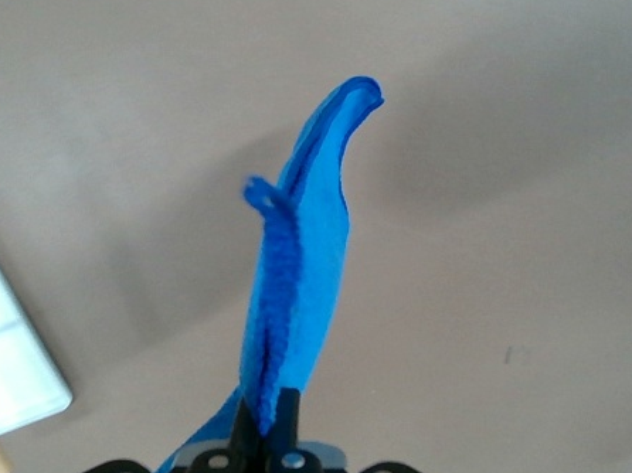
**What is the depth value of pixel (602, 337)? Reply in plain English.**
Close to 568 mm.

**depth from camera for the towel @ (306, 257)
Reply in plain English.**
196 mm.

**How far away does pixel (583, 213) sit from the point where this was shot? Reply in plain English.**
About 532 mm.

